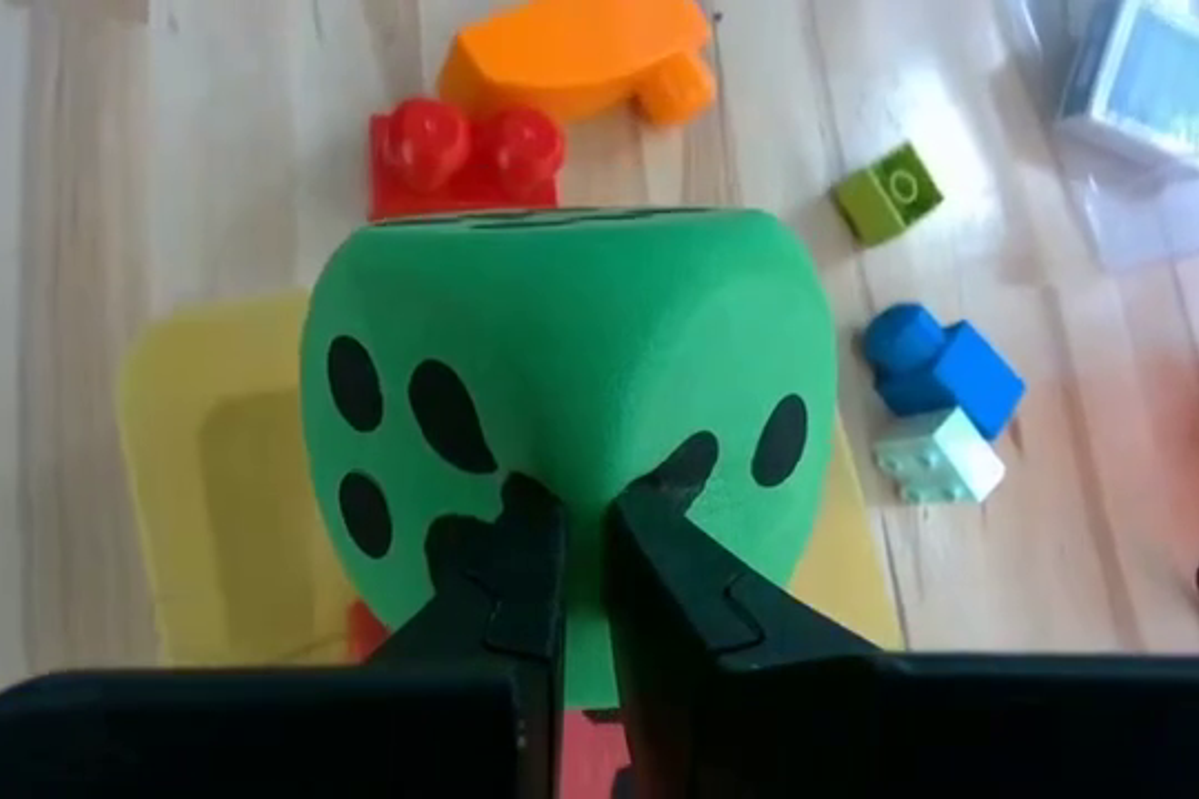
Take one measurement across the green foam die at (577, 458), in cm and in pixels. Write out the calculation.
Physical size ≈ 9.7 cm
Edge pixels: (309, 458), (829, 458)
Apparent size = 829 − 309 = 520 px
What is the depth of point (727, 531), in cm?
11.8
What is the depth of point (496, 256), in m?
0.10
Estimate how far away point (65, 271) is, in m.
0.21
